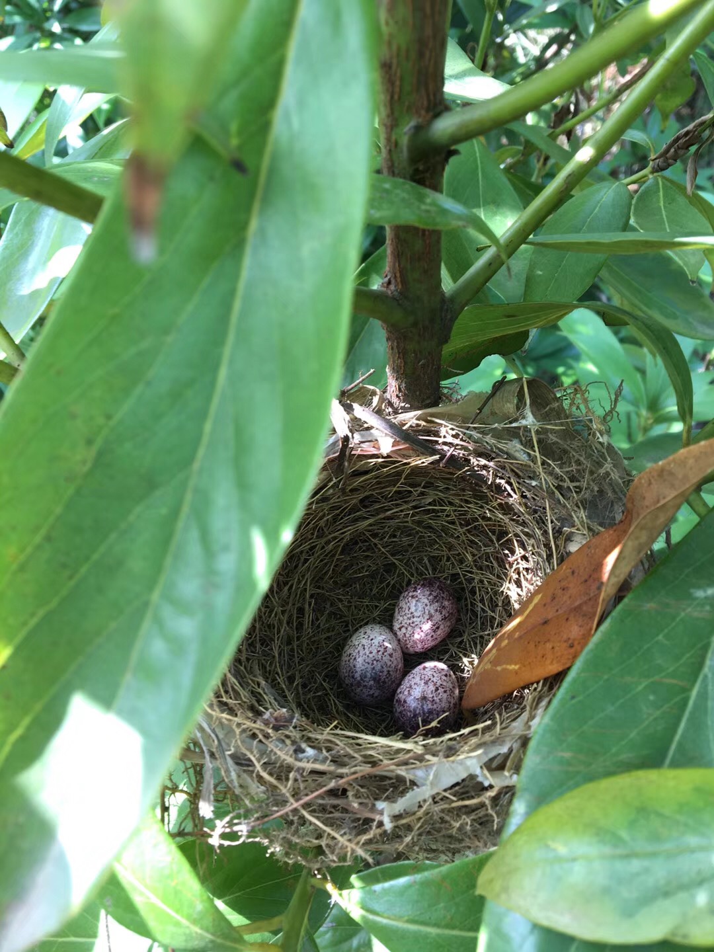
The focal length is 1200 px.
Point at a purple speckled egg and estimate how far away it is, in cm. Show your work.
Position in the image: (371, 664)
Edges: (369, 703), (375, 625)
Size in pixels = sqrt((375 - 369)**2 + (703 - 625)**2) = 78 px
Physical size ~ 2.4 cm
Distance = focal length * physical size / size in pixels = 1200 * 2.4 / 78 = 36.9 cm
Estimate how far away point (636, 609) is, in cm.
23.9
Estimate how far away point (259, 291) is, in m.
0.183
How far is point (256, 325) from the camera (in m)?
0.183
